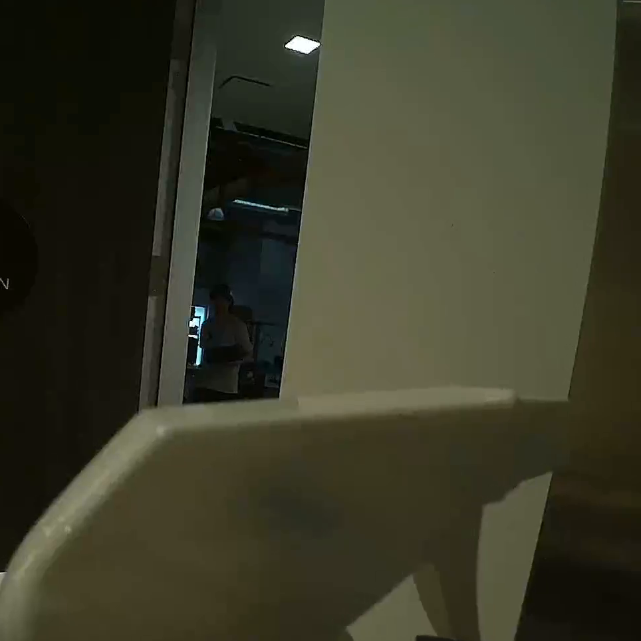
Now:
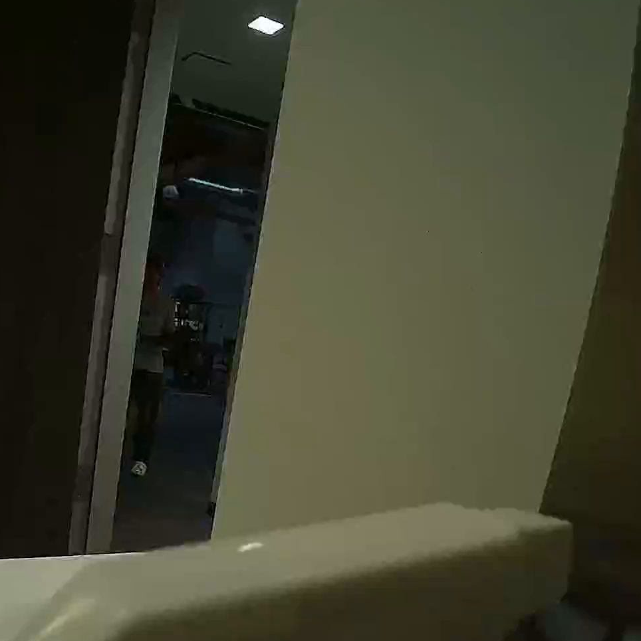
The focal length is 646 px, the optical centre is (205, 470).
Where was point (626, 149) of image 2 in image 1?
[613, 140]
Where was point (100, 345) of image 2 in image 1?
[151, 365]
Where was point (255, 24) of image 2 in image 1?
[291, 45]
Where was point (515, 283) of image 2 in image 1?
[532, 273]
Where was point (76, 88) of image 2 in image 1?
[120, 118]
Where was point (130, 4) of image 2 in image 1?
[169, 33]
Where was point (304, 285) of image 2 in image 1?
[340, 290]
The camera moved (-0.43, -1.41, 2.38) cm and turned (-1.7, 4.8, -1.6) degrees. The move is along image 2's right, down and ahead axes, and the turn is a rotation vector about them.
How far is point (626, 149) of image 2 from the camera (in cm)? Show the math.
Same point in image 1: (613, 140)
Lens distortion: too large to triangulate
Depth ≈ 16.2 cm
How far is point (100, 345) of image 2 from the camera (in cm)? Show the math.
Same point in image 1: (151, 365)
Lens distortion: small
With the camera's turn undone = (151, 365) rotated by (1.7, -4.8, 1.6) degrees = (99, 342)
Disparity in y = 342 - 345 = -3 px, too small to triangulate
Depth ≈ 179.5 cm
